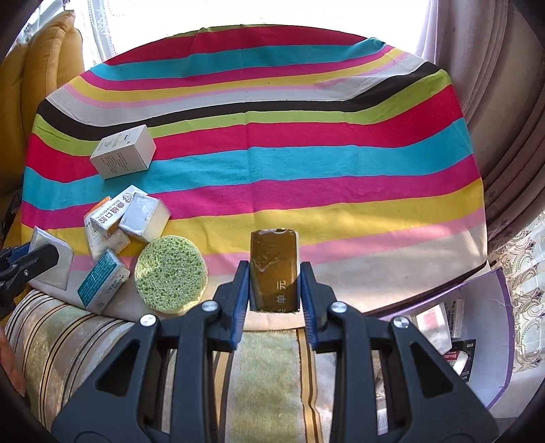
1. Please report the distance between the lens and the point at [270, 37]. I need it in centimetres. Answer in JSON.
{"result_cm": 40.6}
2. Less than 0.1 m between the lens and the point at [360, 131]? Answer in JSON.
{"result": false}
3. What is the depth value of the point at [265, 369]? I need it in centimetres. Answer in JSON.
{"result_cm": 12.0}
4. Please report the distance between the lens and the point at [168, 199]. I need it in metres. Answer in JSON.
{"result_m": 0.238}
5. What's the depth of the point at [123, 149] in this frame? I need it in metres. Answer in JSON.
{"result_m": 0.223}
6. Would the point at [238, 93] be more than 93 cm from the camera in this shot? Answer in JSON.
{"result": false}
